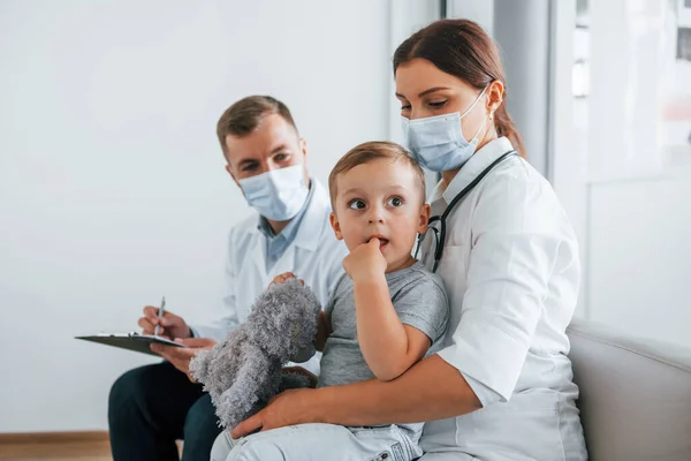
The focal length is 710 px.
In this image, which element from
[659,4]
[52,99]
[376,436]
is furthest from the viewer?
[52,99]

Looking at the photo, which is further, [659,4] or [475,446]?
[659,4]

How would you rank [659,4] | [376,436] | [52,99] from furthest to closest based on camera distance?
[52,99]
[659,4]
[376,436]

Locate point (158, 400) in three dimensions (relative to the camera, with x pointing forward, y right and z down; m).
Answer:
(1.93, -0.51, 0.46)

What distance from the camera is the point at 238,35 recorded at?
2.99m

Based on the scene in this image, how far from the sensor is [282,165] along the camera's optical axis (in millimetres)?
1998

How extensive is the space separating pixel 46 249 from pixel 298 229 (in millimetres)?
1510

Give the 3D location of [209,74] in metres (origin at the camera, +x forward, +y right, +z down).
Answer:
(2.99, -0.58, -0.66)

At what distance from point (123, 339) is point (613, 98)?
5.89 feet

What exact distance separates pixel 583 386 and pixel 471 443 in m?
0.27

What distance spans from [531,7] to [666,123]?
24.2 inches

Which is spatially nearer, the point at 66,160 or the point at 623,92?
the point at 623,92

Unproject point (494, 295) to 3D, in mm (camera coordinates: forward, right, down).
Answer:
(1140, 240, 105)

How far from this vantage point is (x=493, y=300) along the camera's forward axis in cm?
114

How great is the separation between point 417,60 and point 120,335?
3.20 feet

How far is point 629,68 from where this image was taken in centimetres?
242

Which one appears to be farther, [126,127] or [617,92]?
[126,127]

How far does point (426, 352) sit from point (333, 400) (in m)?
0.18

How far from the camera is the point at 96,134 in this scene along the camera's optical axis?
9.73 feet

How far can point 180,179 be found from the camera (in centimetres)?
300

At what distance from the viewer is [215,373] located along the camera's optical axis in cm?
132

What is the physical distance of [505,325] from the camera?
1.13m

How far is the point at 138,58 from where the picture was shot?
2965mm
